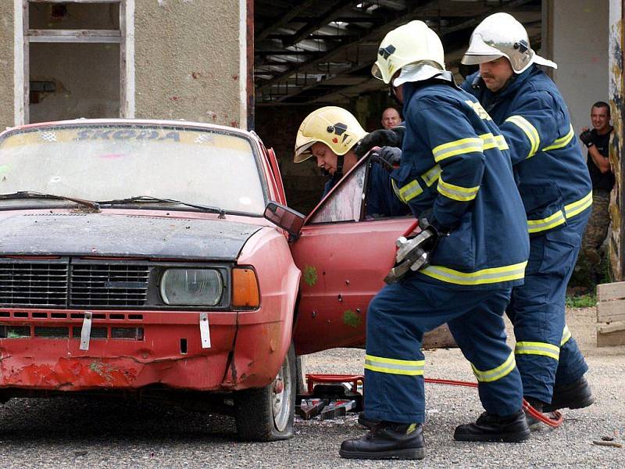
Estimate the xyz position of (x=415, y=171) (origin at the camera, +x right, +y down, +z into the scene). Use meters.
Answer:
(0.44, -0.27, 9.37)

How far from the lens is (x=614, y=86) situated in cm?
2387

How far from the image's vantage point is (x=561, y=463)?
9.09 meters

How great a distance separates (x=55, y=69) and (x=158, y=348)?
574 inches

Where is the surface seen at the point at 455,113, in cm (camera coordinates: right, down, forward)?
(58, -49, 901)

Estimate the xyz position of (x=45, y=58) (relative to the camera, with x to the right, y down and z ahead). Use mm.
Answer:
(-2736, -1807, 22625)

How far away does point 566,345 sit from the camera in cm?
1138

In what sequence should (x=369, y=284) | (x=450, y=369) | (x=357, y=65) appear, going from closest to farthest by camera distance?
1. (x=369, y=284)
2. (x=450, y=369)
3. (x=357, y=65)

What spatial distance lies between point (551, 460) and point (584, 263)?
58.8 ft

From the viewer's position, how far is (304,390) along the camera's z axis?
12672 millimetres

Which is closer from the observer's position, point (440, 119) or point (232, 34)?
point (440, 119)

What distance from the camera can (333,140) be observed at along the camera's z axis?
1246cm

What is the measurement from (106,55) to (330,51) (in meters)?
23.3

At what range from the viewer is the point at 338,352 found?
1880 cm

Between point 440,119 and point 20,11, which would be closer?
point 440,119

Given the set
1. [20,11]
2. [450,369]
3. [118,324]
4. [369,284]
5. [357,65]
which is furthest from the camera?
[357,65]

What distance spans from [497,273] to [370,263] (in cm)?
129

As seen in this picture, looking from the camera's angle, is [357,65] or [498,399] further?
[357,65]

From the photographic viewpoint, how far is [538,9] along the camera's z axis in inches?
1436

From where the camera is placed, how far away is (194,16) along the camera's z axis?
20828 millimetres

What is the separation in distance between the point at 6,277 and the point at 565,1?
2039 cm

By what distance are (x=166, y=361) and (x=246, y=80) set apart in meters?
12.2

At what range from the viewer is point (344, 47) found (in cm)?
4412
